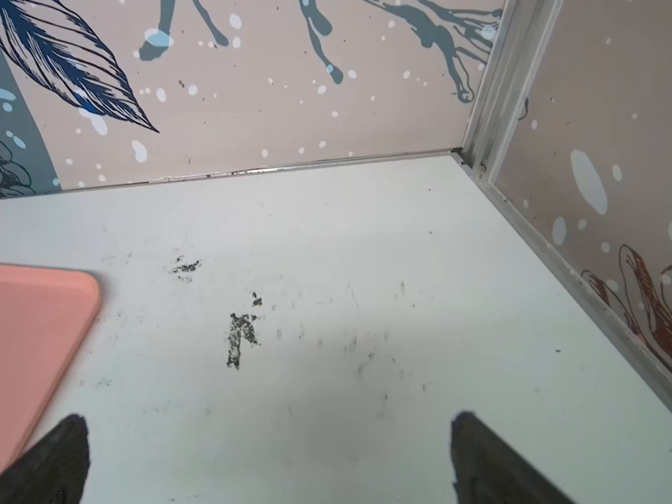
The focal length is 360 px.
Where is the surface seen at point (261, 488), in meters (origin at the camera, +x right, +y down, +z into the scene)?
(-0.047, 0.132, 0.226)

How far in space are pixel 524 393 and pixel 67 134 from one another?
52.0cm

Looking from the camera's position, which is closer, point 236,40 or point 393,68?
point 236,40

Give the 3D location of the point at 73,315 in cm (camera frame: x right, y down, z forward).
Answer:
(-22.5, 5.1, 28.2)

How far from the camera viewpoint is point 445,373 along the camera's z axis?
0.292 m

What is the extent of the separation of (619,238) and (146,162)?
51.4cm

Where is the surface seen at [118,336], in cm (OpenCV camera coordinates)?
(-17.9, 6.5, 27.8)

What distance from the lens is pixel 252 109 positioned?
0.436 meters

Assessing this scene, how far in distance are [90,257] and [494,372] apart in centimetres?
36.7

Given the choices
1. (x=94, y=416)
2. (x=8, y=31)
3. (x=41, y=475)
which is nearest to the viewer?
(x=41, y=475)

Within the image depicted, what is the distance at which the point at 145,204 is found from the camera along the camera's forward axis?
15.42 inches

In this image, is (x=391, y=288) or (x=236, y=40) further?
(x=236, y=40)

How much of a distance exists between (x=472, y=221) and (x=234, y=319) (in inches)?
10.38

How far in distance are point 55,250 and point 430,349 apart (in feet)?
1.197

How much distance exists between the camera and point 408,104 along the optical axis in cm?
48.5

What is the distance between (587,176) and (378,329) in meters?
0.264

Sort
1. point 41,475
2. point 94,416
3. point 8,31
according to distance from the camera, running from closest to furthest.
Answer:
point 41,475
point 94,416
point 8,31

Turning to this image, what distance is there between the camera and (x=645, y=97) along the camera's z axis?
0.340m

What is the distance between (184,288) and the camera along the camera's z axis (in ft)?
1.040

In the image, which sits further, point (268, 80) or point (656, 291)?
point (268, 80)

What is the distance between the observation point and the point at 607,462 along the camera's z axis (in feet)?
0.869

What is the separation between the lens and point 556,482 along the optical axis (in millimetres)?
253

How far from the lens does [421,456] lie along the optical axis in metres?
0.251
